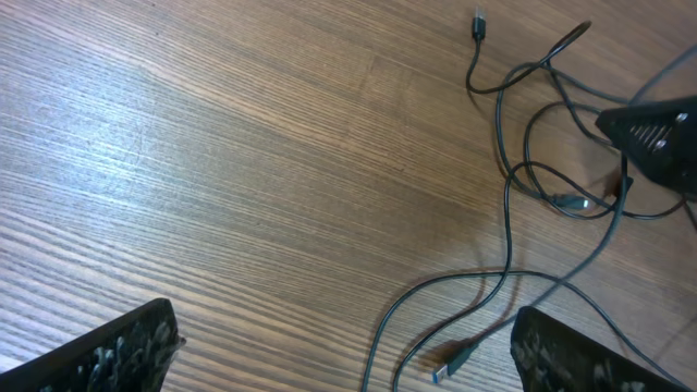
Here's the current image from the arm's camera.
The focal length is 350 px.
<question>What is the depth value of the spot at (135, 241)?
(A) 46.0 cm (B) 24.4 cm (C) 163.3 cm (D) 86.7 cm</question>
<answer>B</answer>
<question>Guess how far the spot at (225, 223) is from the lens.
(A) 14.0 cm (B) 48.8 cm (C) 7.5 cm (D) 26.1 cm</question>
<answer>D</answer>
<question>From where this photo was taken, how far away is the spot at (284, 201)?
(A) 27.4 cm (B) 14.7 cm (C) 51.0 cm (D) 7.9 cm</question>
<answer>A</answer>
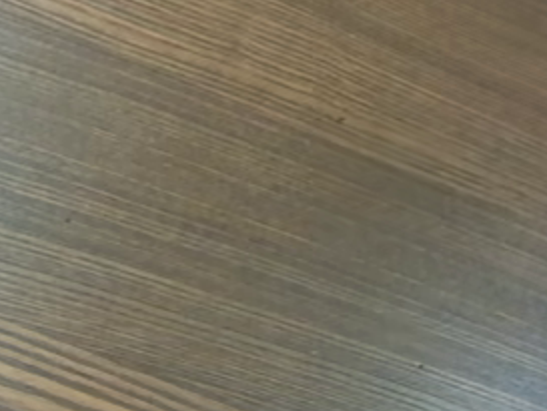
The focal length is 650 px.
<question>What is the depth value of the spot at (535, 409)?
(A) 20.0 cm (B) 13.0 cm (C) 30.7 cm (D) 8.5 cm</question>
<answer>C</answer>
<question>Guess how far the spot at (297, 93) is from the lens.
(A) 18.7 cm (B) 29.0 cm (C) 7.7 cm (D) 12.0 cm</question>
<answer>B</answer>
<question>From where this photo was taken, how far away is the spot at (99, 291)?
(A) 16.8 cm (B) 25.1 cm</question>
<answer>B</answer>
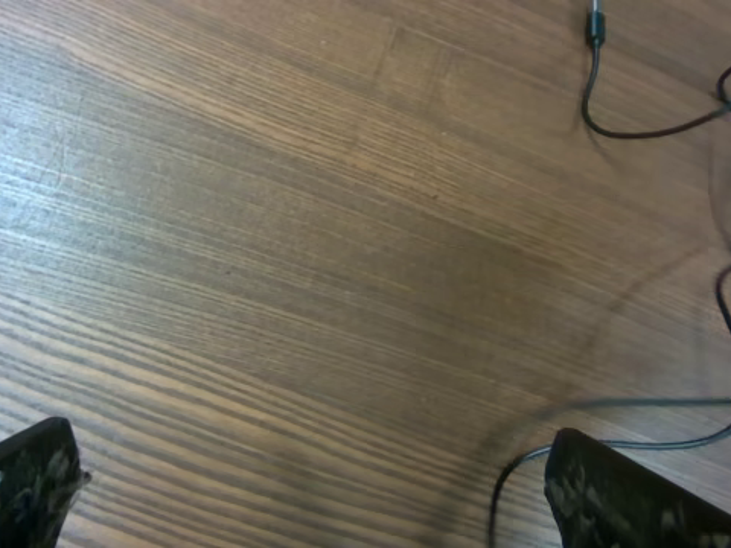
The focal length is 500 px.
<question>What is the depth value of the spot at (82, 181)?
(A) 23.9 cm (B) 52.0 cm</question>
<answer>A</answer>
<question>Guess how far the spot at (150, 297) is from the lens.
(A) 24.2 cm (B) 83.6 cm (C) 45.0 cm (D) 155.2 cm</question>
<answer>A</answer>
<question>From where this photo was taken, how far away is the spot at (609, 229)?
(A) 100.1 cm (B) 32.5 cm (C) 57.1 cm</question>
<answer>B</answer>
